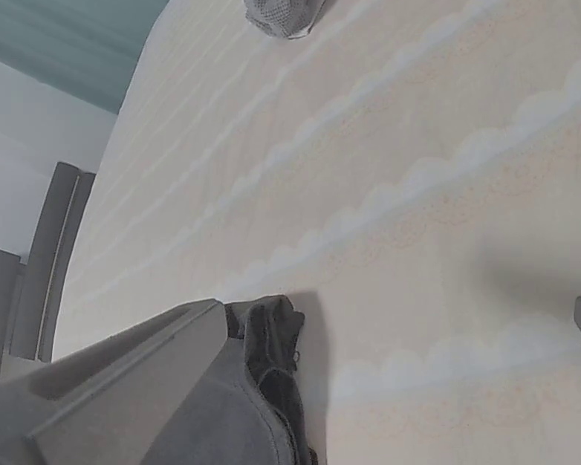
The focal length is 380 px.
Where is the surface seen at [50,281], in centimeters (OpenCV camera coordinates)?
(-145.0, 35.9, 230.6)

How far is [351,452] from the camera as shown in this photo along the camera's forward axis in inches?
6.68

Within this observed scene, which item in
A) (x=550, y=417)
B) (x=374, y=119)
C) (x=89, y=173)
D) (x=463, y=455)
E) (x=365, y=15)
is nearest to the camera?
(x=550, y=417)

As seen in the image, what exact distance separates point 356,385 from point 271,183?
0.149 metres

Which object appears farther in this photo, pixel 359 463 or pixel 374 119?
pixel 374 119

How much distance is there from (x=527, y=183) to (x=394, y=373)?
0.306ft

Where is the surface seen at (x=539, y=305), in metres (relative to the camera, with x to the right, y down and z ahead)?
(0.079, 0.028, 0.113)

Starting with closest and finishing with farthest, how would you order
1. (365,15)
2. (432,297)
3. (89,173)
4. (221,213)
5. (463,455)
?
(463,455), (432,297), (365,15), (221,213), (89,173)

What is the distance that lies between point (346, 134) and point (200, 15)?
63.4cm

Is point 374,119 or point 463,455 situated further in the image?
point 374,119

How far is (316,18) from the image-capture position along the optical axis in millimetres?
287

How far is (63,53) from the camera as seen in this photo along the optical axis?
6.921 ft

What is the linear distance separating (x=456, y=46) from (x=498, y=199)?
0.083 m

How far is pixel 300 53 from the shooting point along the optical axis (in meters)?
0.289

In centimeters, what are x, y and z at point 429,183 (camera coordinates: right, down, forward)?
(6.0, -2.0, 16.0)

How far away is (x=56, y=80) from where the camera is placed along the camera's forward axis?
2.352 metres

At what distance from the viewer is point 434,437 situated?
13.7 cm

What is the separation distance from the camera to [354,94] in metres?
0.219

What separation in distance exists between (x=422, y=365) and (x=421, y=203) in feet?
0.219

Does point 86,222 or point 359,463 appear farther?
point 86,222

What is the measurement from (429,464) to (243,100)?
0.320 meters

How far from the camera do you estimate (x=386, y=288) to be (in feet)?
0.559

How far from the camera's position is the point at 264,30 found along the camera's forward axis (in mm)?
325
